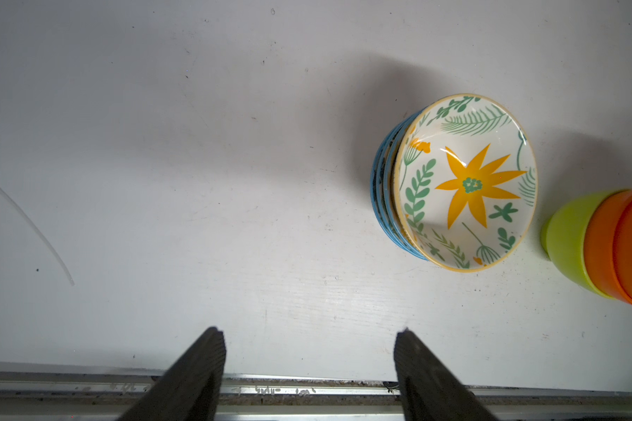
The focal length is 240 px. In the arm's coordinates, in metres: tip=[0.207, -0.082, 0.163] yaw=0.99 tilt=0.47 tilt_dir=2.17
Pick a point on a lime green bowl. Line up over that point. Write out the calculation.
Lime green bowl: at (563, 231)
Spot straight below the gripper: (284, 252)
Gap right in the picture ≈ 0.307 m
Gap up in the picture ≈ 0.017 m
Picture right, in the arm's axes = (cos(yaw), sin(yaw)) = (cos(0.99), sin(0.99)) = (0.549, 0.836)
Picture up, in the arm's axes = (-sin(yaw), cos(yaw)) = (-0.836, 0.549)
Move = gap right × picture right + gap up × picture up = 0.307 × (0.549, 0.836) + 0.017 × (-0.836, 0.549) = (0.154, 0.266) m
New position = tip + move = (0.207, -0.082) + (0.154, 0.266) = (0.361, 0.184) m
Length of the move = √(0.154² + 0.266²) = 0.307 m
Lined up already (within 0.02 m)? 0.307 ≥ 0.02, so no
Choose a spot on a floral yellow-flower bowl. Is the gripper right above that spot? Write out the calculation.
Floral yellow-flower bowl: at (464, 190)
Spot straight below the gripper: (284, 252)
Gap right in the picture ≈ 0.162 m
Gap up in the picture ≈ 0.059 m
Picture right, in the arm's axes = (cos(yaw), sin(yaw)) = (cos(0.99), sin(0.99)) = (0.549, 0.836)
Picture up, in the arm's axes = (-sin(yaw), cos(yaw)) = (-0.836, 0.549)
Move = gap right × picture right + gap up × picture up = 0.162 × (0.549, 0.836) + 0.059 × (-0.836, 0.549) = (0.040, 0.168) m
New position = tip + move = (0.207, -0.082) + (0.040, 0.168) = (0.247, 0.086) m
Length of the move = √(0.040² + 0.168²) = 0.173 m
Lined up (within 0.02 m)? 0.173 ≥ 0.02, so no
